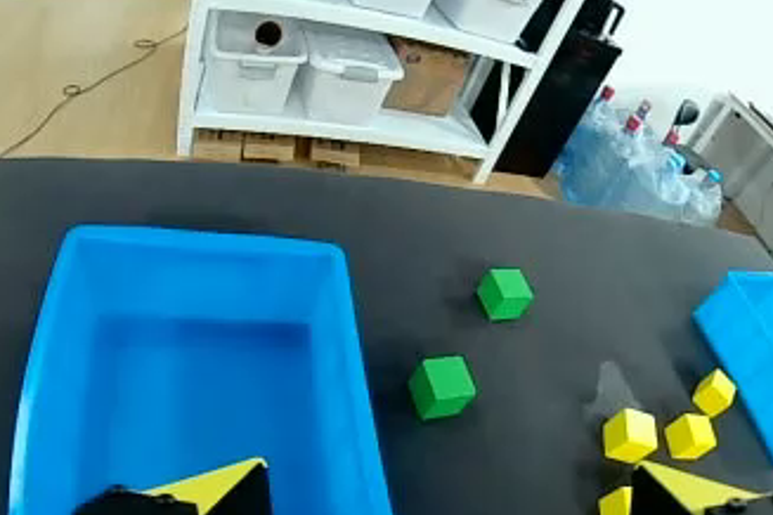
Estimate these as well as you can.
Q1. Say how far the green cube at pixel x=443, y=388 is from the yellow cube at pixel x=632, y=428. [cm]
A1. 15.1

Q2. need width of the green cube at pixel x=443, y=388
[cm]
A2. 4.2

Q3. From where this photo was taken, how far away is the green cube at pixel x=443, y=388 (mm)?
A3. 312

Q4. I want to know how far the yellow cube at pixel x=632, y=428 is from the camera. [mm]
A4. 345

